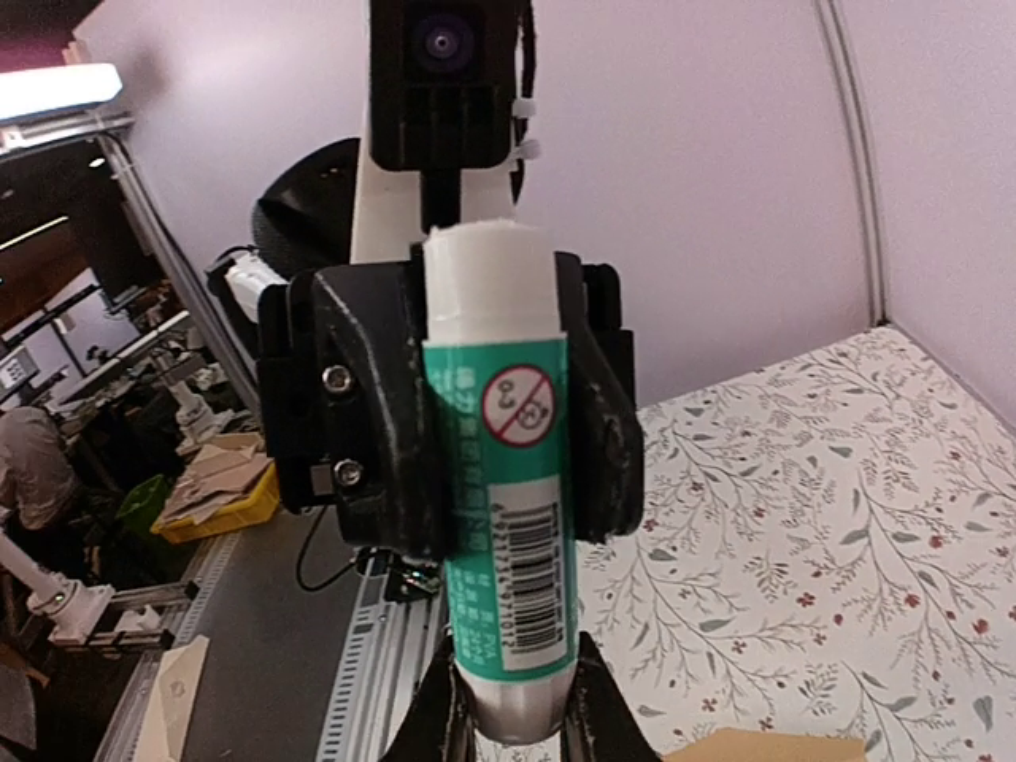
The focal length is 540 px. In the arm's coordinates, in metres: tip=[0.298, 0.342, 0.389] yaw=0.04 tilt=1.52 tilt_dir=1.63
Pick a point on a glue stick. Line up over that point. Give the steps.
Glue stick: pixel (496, 348)
Where the gripper would land: (517, 654)
Gap right in the picture ≈ 0.020 m (measured in the arm's xy plane; from this camera angle, the point appears left of the landing spot)
Gap up in the picture ≈ 0.000 m
Picture right, in the arm's axes = (cos(yaw), sin(yaw)) = (cos(0.04), sin(0.04)) = (0.999, 0.040)
Picture up, in the arm's axes = (-sin(yaw), cos(yaw)) = (-0.040, 0.999)
Move = gap right × picture right + gap up × picture up = 0.020 × (0.999, 0.040) + 0.000 × (-0.040, 0.999) = (0.020, 0.001) m
Target = tip + move = (0.298, 0.342) + (0.020, 0.001) = (0.318, 0.343) m
Distance to move = √(0.020² + 0.001²) = 0.02002 m
Lined up to begin with (within 0.02 m)? 0.02002 ≥ 0.02, so no
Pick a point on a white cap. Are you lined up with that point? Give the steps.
White cap: pixel (492, 273)
Where the gripper would land: (517, 654)
Gap right in the picture ≈ 0.023 m (measured in the arm's xy plane; from this camera angle, the point appears left of the landing spot)
Gap up in the picture ≈ 0.004 m
Picture right, in the arm's axes = (cos(yaw), sin(yaw)) = (cos(0.04), sin(0.04)) = (0.999, 0.040)
Picture up, in the arm's axes = (-sin(yaw), cos(yaw)) = (-0.040, 0.999)
Move = gap right × picture right + gap up × picture up = 0.023 × (0.999, 0.040) + 0.004 × (-0.040, 0.999) = (0.023, 0.005) m
Target = tip + move = (0.298, 0.342) + (0.023, 0.005) = (0.321, 0.347) m
Distance to move = √(0.023² + 0.005²) = 0.024 m
Lined up (within 0.02 m)? 0.024 ≥ 0.02, so no
